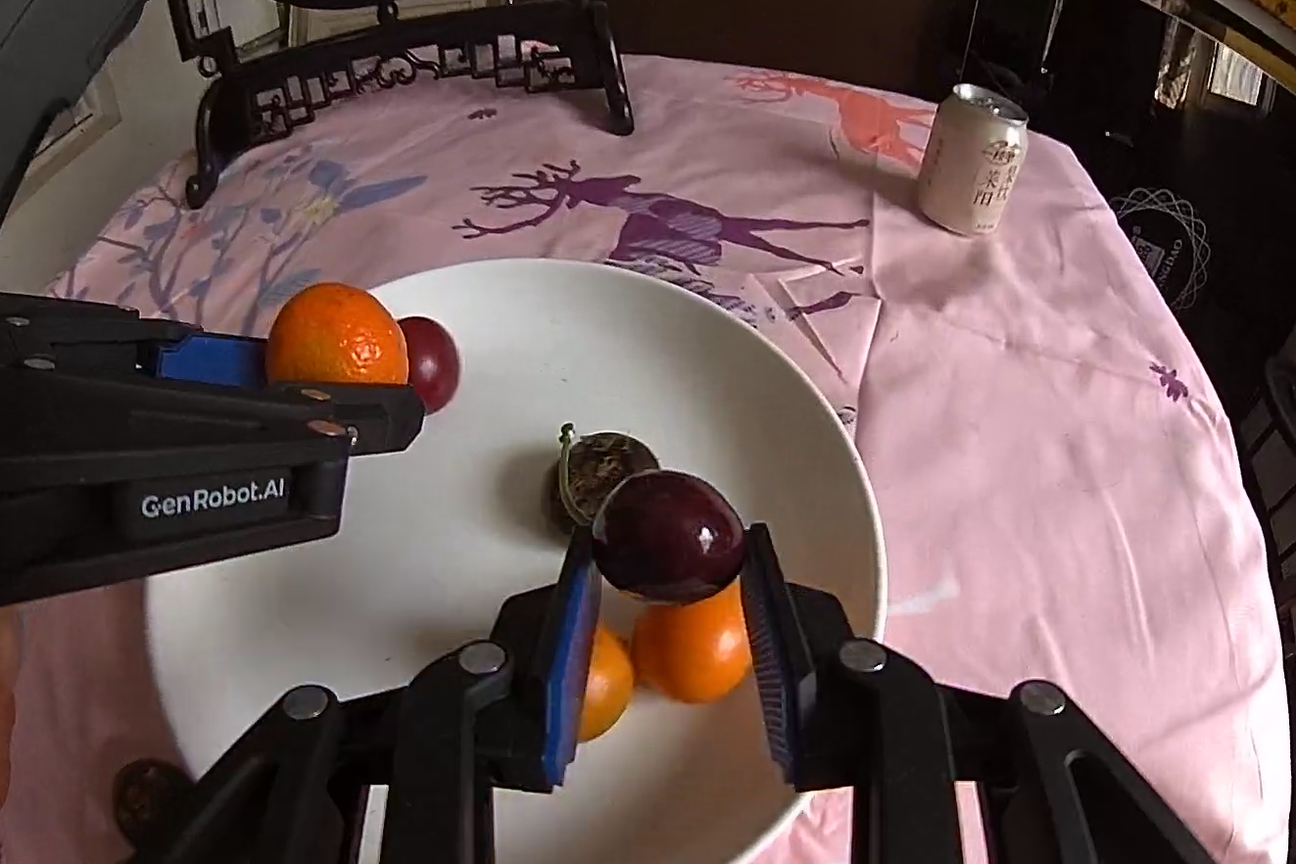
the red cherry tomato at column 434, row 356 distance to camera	0.217 metres
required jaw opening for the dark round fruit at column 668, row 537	0.028 metres
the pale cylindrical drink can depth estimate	0.321 metres
